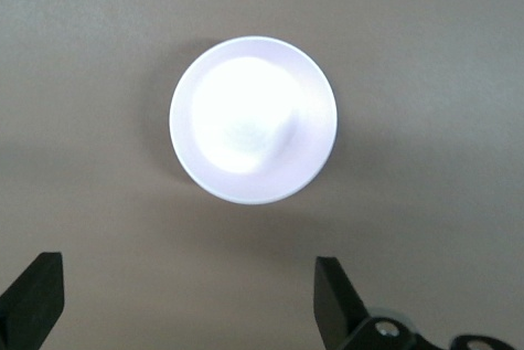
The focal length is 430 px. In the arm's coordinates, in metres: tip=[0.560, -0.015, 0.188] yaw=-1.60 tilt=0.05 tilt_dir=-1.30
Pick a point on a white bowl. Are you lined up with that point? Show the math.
White bowl: at (253, 115)
Where the gripper would land: (193, 177)
Error right in the image ≈ 0.048 m
Error up in the image ≈ 0.052 m
Image right, in the arm's axes = (cos(yaw), sin(yaw)) = (cos(-1.60), sin(-1.60)) = (-0.029, -1.000)
Image up, in the arm's axes = (-sin(yaw), cos(yaw)) = (1.000, -0.029)
Move = error right * image right + error up * image up = 0.048 * (-0.029, -1.000) + 0.052 * (1.000, -0.029) = (0.051, -0.050) m
Goal = tip + move = (0.560, -0.015) + (0.051, -0.050) = (0.611, -0.065) m
Length of the move = sqrt(0.051^2 + (-0.050)^2) = 0.071 m
Lined up (within 0.02 m)? 0.071 >= 0.02, so no
